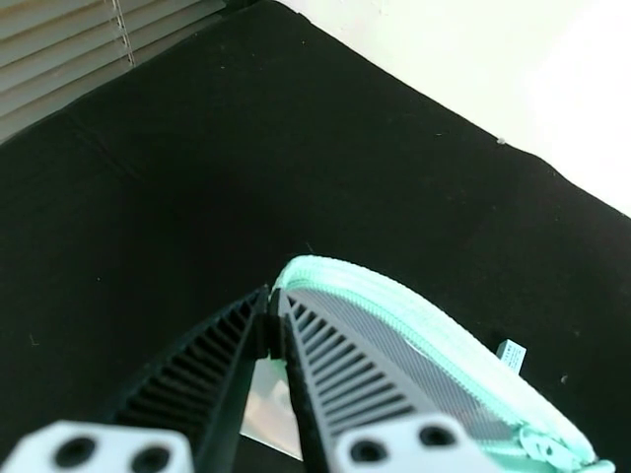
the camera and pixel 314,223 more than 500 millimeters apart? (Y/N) N
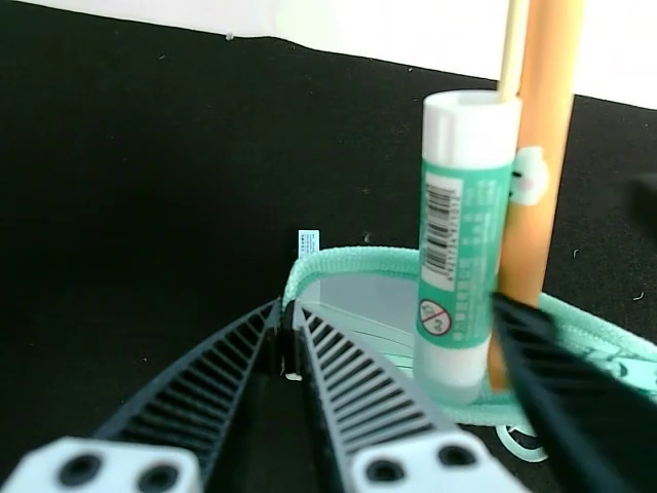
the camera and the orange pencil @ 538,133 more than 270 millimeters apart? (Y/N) N
